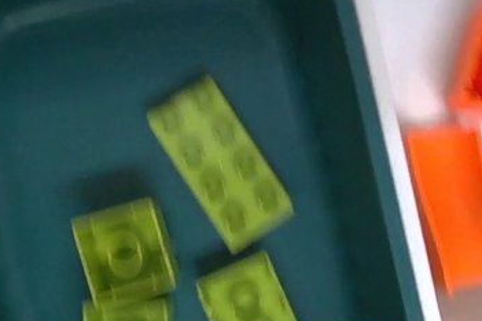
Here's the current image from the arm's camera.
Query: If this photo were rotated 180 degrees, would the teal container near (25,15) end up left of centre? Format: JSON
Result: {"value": "no"}
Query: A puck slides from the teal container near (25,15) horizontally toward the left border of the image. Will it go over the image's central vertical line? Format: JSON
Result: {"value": "no"}
